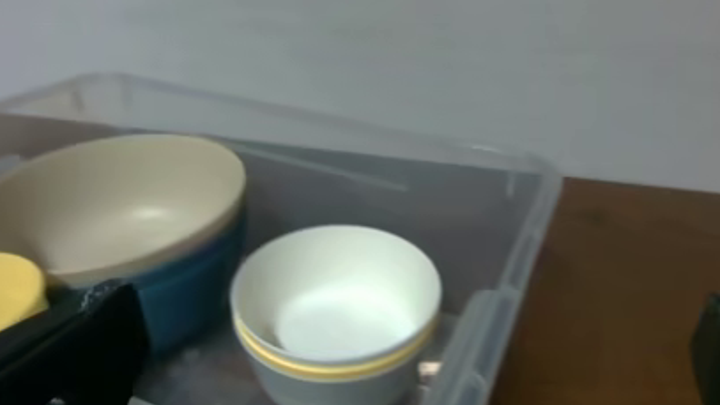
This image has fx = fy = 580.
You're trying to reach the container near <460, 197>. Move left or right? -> right
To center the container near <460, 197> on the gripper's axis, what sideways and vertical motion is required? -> 3.1 cm to the right / 12.4 cm down
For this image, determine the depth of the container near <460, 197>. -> 36.9 cm
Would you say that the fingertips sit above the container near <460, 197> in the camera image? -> no
